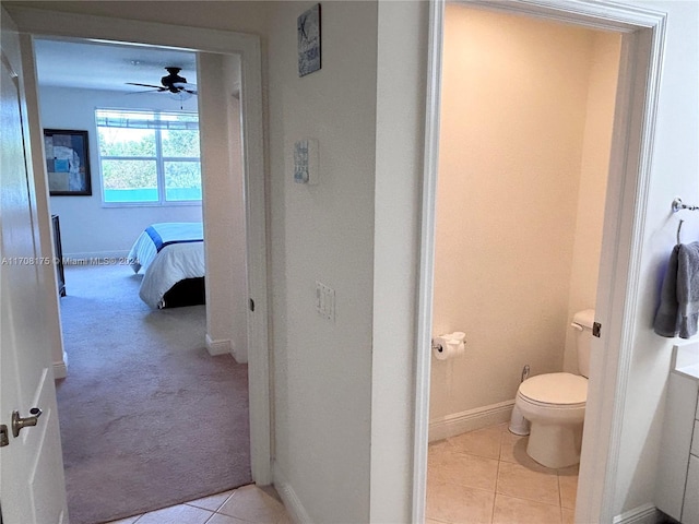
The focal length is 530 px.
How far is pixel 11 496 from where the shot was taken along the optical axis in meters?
1.17

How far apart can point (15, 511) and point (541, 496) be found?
212 cm

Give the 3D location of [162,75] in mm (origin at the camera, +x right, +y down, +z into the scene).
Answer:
(-2185, -2172, 6145)

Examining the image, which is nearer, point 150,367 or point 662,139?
point 662,139

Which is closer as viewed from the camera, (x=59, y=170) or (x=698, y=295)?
(x=698, y=295)

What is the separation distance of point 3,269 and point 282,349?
121 centimetres

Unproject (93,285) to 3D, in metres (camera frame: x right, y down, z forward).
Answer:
(-3.07, 0.28, 6.32)

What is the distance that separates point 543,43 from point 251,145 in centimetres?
164

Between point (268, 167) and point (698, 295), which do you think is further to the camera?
point (268, 167)

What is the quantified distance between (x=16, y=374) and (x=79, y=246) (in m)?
7.08

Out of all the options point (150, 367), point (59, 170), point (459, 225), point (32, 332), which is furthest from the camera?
point (59, 170)

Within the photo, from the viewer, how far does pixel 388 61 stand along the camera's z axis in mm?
1370

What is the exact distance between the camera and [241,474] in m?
2.60

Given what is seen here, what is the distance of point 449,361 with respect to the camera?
2.86 meters

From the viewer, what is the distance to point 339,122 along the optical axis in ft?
5.19

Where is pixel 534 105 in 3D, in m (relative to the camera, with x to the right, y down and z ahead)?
(0.97, -0.82, 2.77)

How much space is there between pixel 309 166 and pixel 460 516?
165 cm

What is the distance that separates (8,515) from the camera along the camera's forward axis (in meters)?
1.13

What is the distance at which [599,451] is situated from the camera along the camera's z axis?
201cm

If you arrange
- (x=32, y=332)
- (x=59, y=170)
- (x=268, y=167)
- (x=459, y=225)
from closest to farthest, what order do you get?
(x=32, y=332)
(x=268, y=167)
(x=459, y=225)
(x=59, y=170)

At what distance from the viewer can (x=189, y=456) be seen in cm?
276

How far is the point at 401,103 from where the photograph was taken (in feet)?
4.61

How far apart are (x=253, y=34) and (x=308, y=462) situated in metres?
1.72
